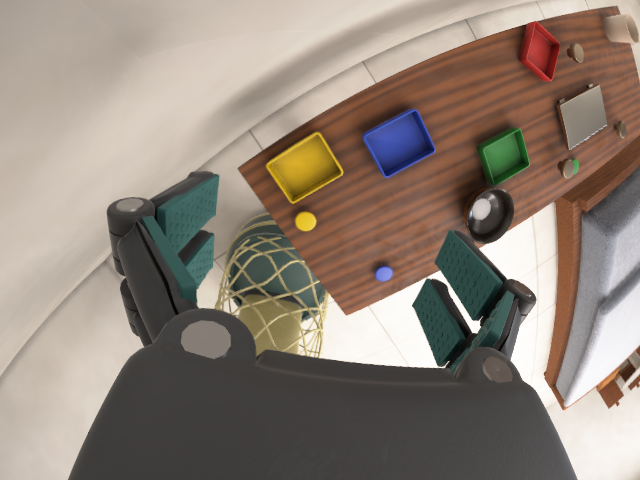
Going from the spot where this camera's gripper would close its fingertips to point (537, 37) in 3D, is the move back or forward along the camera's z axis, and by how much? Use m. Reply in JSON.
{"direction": "forward", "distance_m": 0.154}

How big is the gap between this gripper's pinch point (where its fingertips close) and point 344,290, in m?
0.424

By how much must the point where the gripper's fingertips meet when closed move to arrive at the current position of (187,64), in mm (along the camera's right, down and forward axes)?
(-133, -175, 71)

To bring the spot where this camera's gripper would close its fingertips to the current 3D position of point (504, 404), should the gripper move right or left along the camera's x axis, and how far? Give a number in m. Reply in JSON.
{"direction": "right", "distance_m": 0.028}

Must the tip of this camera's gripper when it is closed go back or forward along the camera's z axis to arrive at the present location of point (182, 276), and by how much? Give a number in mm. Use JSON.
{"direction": "back", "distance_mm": 80}

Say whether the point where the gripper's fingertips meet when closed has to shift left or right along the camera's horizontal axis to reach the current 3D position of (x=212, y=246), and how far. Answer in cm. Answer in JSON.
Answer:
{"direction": "left", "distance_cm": 5.7}

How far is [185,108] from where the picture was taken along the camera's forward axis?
0.318m

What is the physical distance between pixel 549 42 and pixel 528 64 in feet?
0.349

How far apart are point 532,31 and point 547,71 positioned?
0.088 m

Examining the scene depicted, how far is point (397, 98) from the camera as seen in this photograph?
372mm

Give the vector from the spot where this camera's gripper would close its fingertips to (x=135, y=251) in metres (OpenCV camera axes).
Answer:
(-0.051, -0.001, -0.072)

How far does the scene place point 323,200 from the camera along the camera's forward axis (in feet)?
1.485

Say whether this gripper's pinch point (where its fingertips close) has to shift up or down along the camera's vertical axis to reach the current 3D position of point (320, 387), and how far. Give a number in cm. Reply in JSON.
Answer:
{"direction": "down", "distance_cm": 1.6}

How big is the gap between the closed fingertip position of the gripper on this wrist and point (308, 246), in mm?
365

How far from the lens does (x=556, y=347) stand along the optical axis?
1737mm

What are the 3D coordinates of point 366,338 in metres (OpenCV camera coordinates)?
(0.317, 0.672, 1.726)

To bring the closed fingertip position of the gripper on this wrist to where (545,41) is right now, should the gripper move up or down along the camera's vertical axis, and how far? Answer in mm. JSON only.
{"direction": "up", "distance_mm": 391}

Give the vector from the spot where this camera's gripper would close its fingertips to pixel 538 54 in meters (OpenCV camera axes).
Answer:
(0.413, -0.358, 0.171)

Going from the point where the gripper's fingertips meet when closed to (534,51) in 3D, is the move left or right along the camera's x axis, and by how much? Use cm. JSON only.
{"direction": "right", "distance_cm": 40.2}

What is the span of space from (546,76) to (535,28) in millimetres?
104
